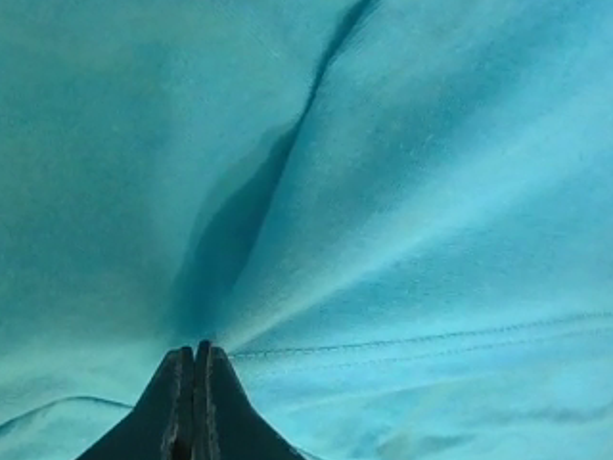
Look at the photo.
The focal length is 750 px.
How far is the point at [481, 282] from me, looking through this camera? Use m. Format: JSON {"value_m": 0.184}
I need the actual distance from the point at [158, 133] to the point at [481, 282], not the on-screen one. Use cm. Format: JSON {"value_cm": 9.1}
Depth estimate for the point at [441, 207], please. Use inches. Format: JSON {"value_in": 6.3}
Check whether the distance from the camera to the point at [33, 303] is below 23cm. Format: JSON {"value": true}
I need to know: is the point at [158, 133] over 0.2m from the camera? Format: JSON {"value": false}
